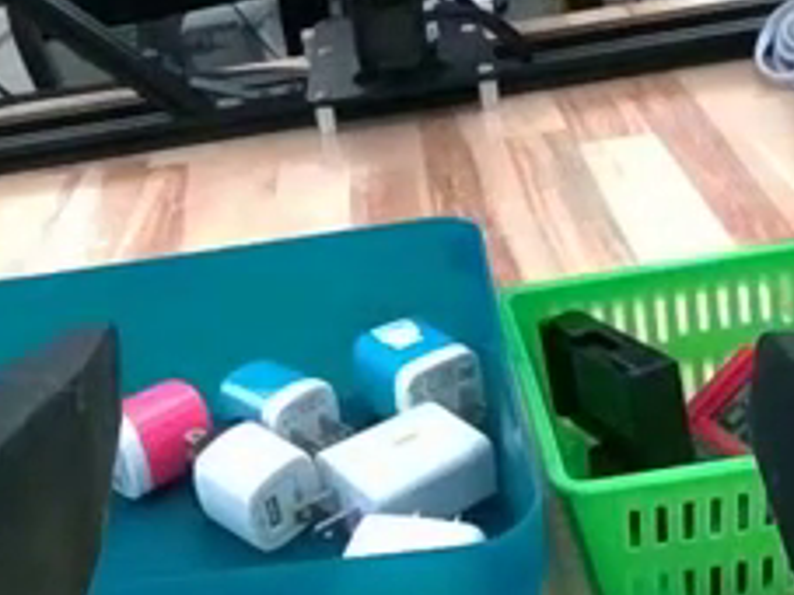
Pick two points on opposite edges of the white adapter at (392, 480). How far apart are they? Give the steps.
Physical span ≈ 5.0 cm
Endpoints: (340, 505), (483, 439)
Apparent span = sqrt((483 - 340)^2 + (505 - 439)^2) = 157 px
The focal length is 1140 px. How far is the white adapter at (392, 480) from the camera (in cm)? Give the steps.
Distance = focal length * physical span / apparent span = 1140 * 5.0 / 157 = 36.3 cm
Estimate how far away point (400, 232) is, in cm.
42.3
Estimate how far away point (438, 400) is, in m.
0.396
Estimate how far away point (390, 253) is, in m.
0.425
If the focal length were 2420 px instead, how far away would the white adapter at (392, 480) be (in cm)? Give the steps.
Distance = focal length * physical span / apparent span = 2420 * 5.0 / 157 = 77.1 cm
